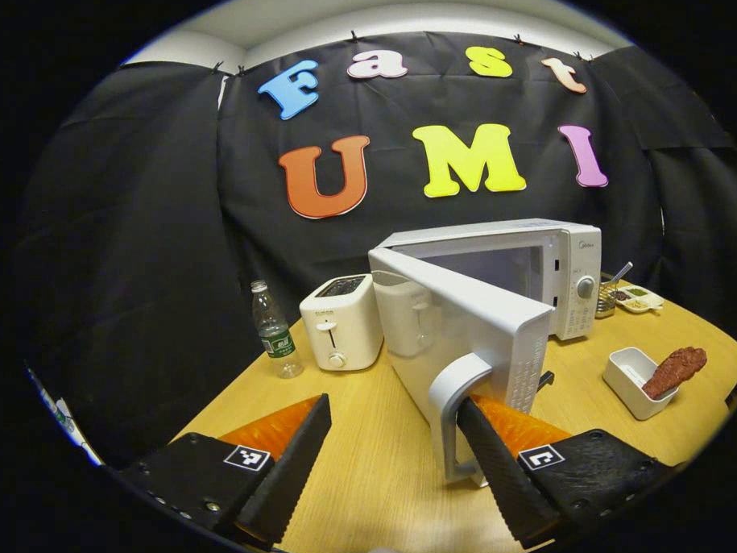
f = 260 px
If you measured straight from the point at 345,128 to the handle seen at 451,402 with a ruler, what would you get?
Answer: 86.5 cm
depth of the handle seen at 451,402
Answer: 11.5 cm
please estimate depth for the point at 204,390
Answer: 60.8 cm
